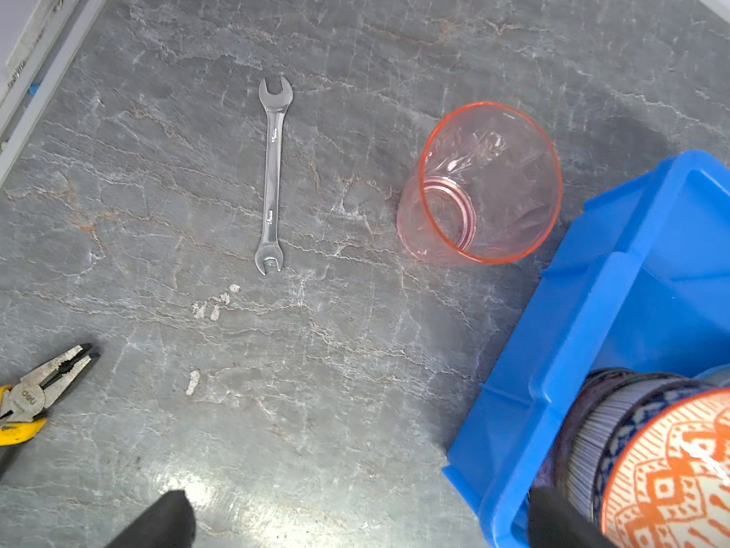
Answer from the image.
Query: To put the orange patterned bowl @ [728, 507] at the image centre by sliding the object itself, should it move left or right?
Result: Left
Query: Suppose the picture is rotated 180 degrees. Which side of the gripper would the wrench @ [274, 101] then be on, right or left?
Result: Right
